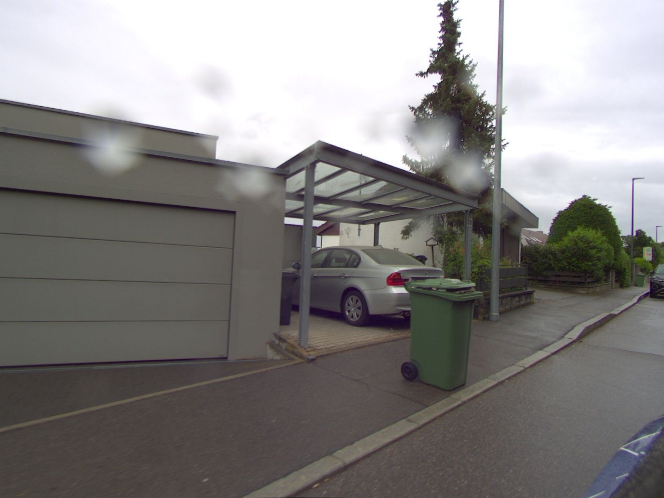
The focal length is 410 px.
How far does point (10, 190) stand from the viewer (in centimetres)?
484

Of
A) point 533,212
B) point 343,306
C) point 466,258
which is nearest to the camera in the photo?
point 343,306

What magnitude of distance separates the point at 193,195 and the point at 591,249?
17.4m

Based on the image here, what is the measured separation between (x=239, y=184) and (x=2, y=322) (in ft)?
11.4

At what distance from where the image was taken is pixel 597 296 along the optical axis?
50.5ft

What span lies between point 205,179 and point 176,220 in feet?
2.32

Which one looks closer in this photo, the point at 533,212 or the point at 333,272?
the point at 333,272

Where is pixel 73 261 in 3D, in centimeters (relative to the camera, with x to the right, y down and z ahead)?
(-338, 16, 516)

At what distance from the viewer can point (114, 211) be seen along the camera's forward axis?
17.7 feet

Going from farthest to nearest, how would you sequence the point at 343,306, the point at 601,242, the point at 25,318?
the point at 601,242
the point at 343,306
the point at 25,318

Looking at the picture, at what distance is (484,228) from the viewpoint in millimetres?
11965

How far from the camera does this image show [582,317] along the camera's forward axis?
29.8 ft

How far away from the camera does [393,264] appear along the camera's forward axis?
698cm

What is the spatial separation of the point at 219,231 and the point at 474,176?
8.18m

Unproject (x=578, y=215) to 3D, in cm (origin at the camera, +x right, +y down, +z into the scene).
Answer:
(1275, -171, 2242)

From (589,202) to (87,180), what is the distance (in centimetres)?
2390

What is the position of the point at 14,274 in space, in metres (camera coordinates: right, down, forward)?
(-3.94, 0.30, 4.85)

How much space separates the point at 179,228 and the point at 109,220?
0.92m

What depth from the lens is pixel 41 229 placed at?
16.4 feet

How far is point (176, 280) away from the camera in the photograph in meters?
5.76

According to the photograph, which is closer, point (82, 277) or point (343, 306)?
point (82, 277)

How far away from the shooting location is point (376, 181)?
23.8 feet

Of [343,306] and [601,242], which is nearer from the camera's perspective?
[343,306]
